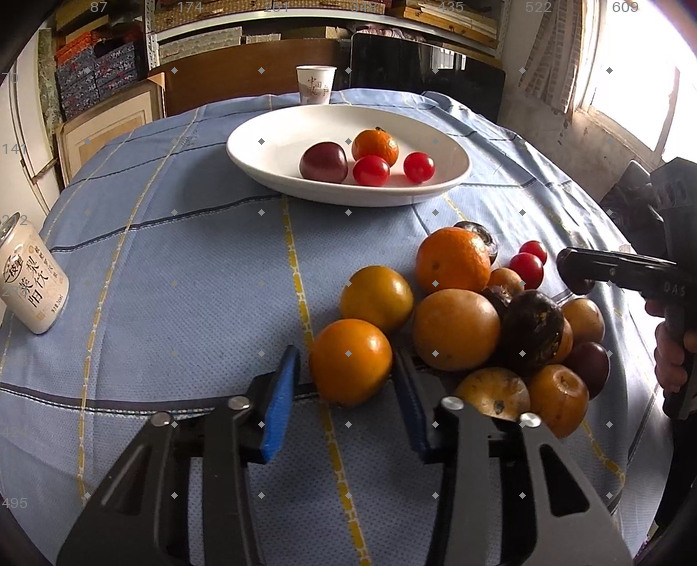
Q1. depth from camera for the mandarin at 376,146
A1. 21.7 centimetres.

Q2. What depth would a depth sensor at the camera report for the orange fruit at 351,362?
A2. 10.3 centimetres.

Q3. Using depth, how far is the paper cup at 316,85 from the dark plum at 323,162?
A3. 31.5 centimetres.

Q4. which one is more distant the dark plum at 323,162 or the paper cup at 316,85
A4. The paper cup.

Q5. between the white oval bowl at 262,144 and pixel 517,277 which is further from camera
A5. The white oval bowl at 262,144.

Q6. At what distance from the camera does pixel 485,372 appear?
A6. 11.1 centimetres.

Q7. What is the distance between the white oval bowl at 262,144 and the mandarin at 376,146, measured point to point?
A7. 13.5 centimetres.

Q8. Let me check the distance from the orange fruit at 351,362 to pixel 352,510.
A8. 7.1 centimetres.

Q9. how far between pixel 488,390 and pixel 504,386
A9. 0.9 centimetres.

